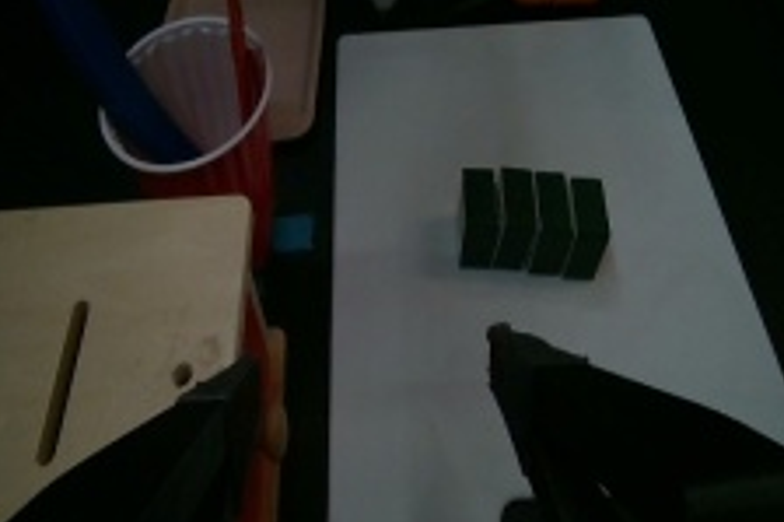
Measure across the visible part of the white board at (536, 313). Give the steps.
Actual span ≈ 26.0 cm
Opposite edges: (334, 313), (757, 313)
Apparent span = 757 − 334 = 423 px
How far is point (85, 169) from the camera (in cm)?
41.8
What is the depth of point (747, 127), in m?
0.40
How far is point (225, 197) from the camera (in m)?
0.27
